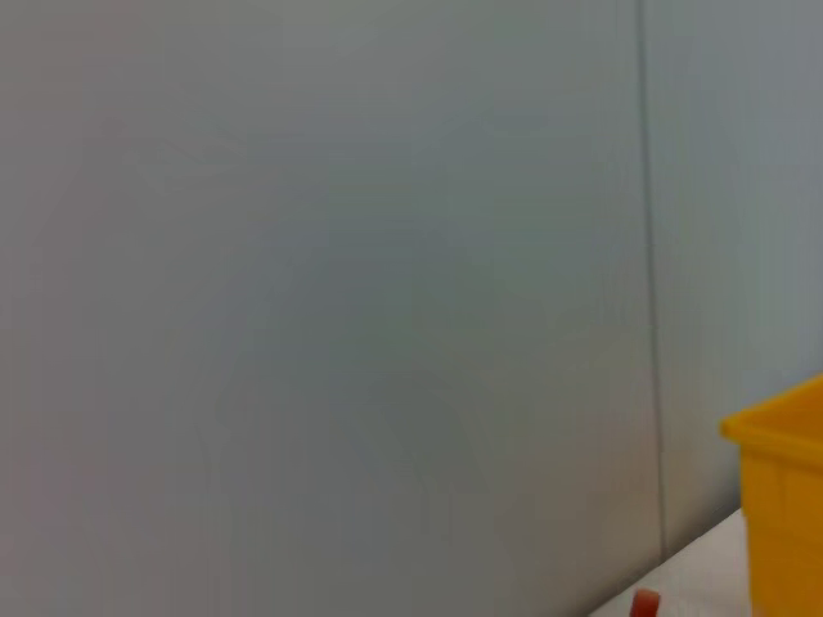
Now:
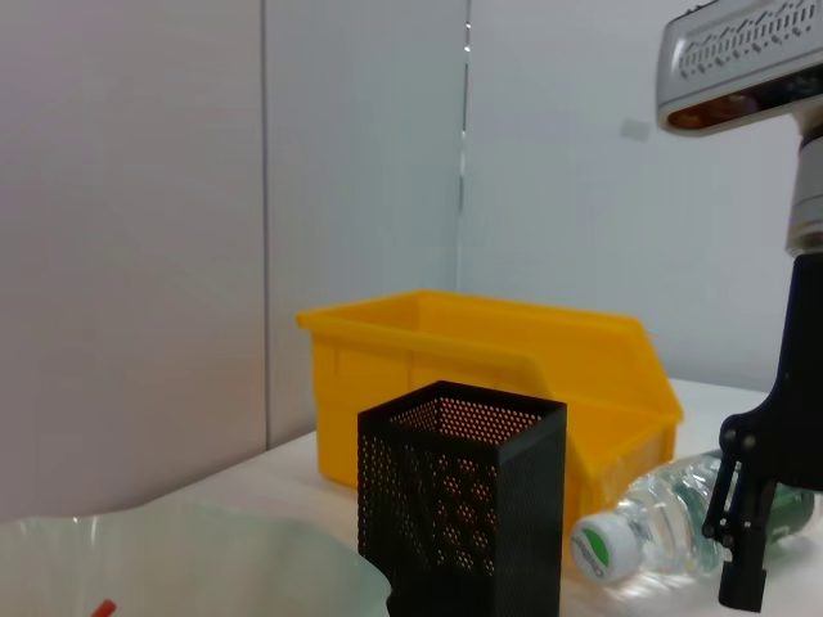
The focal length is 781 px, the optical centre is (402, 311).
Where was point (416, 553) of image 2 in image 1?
out of view
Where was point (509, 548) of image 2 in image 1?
out of view
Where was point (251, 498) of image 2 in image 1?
out of view
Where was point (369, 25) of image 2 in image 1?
[712, 62]
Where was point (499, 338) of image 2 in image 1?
out of view
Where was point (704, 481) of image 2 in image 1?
out of view
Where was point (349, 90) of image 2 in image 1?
[695, 145]
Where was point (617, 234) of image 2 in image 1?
out of view
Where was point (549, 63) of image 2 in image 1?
out of view
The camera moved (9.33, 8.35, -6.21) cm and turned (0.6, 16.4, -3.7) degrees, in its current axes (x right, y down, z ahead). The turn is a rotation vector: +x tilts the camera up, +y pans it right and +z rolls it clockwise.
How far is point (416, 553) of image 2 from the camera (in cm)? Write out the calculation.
Same point in image 1: out of view, so can't triangulate
Depth ~ 33.8 cm
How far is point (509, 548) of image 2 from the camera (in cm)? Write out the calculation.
Same point in image 1: out of view, so can't triangulate
Depth ~ 32.8 cm
